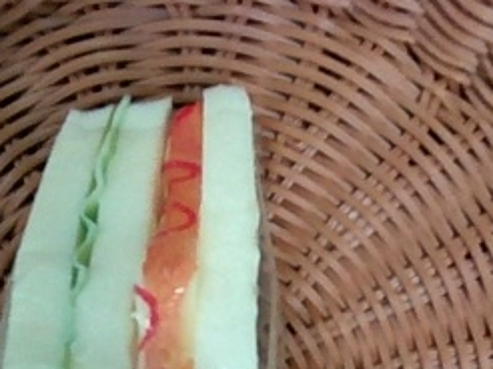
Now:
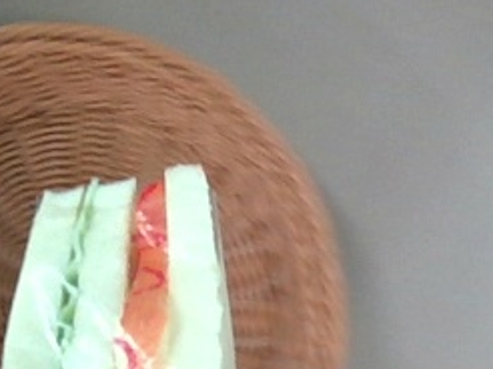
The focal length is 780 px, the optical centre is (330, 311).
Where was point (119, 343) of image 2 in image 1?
moved
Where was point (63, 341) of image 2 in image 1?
moved
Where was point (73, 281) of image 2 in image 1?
moved
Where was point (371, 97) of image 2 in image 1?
out of view
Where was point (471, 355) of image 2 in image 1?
out of view
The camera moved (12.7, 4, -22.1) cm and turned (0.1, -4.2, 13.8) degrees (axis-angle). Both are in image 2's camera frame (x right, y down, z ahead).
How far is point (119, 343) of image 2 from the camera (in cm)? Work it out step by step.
Match in image 1: it moved, so can't triangulate
Estimated depth ≈ 16.2 cm
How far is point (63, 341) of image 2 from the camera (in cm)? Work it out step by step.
Match in image 1: it moved, so can't triangulate
Estimated depth ≈ 16.3 cm
